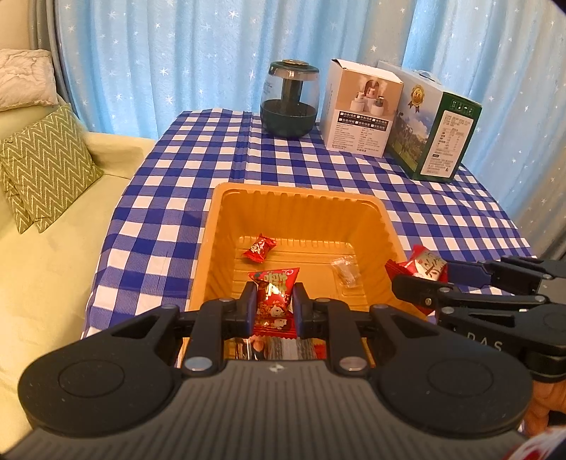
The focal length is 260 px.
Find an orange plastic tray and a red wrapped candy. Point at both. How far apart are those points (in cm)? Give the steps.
Orange plastic tray: pixel (304, 209), depth: about 32.2 cm
Red wrapped candy: pixel (259, 248), depth: about 30.3 cm
Gap in the image plane: about 7.1 cm
Depth gap = 32.2 - 30.3 = 1.9 cm
Straight-line distance = sqrt(gap in the image plane^2 + depth gap^2) = sqrt(7.1^2 + 1.9^2) = 7.3 cm
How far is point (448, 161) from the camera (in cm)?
46.7
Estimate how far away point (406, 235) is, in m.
0.375
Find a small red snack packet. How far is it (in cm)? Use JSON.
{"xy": [274, 294], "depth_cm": 14.5}
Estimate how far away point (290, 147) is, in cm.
52.5
